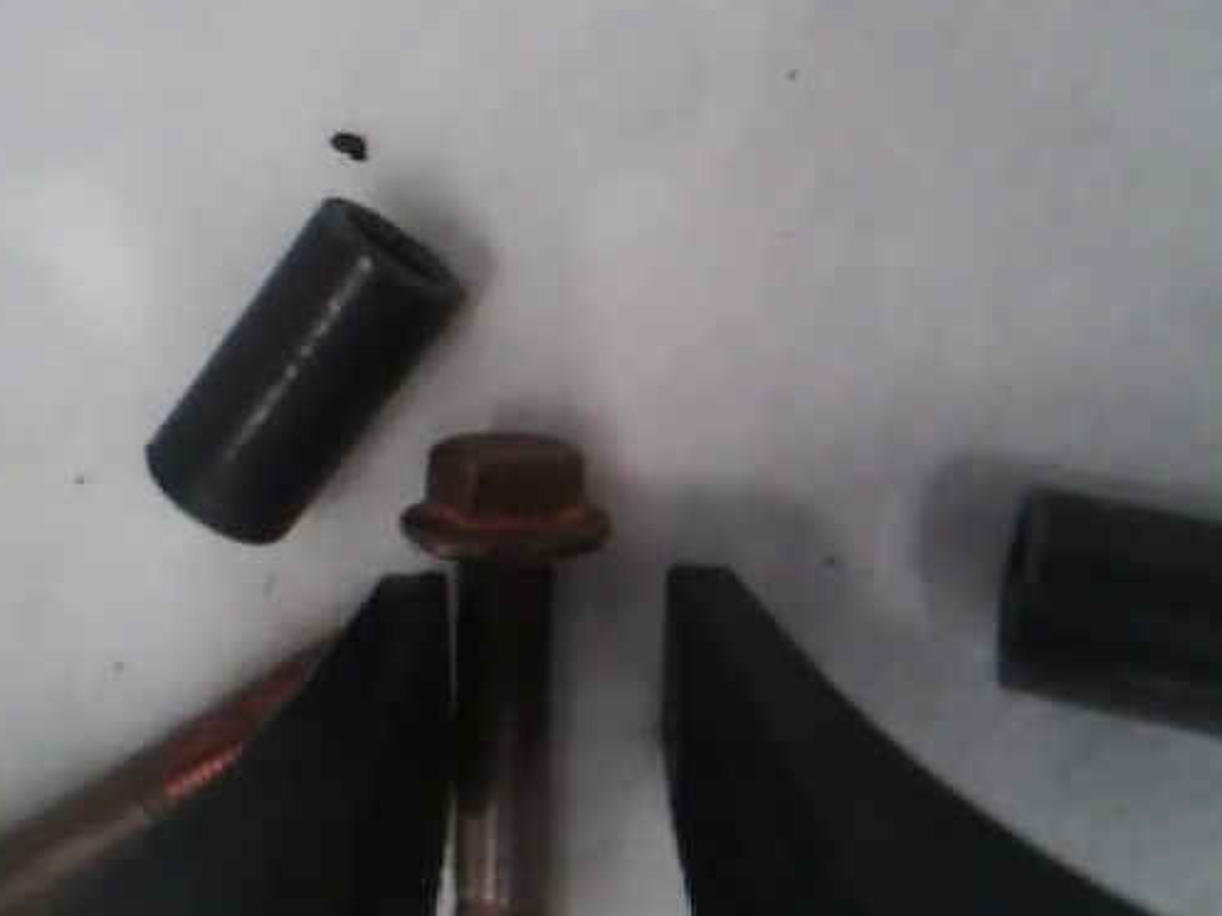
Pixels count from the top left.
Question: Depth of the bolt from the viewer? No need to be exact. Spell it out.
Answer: Eleven centimetres.

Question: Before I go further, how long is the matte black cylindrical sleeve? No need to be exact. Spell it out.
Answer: Three centimetres.

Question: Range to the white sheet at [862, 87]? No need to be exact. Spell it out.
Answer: Eleven centimetres.

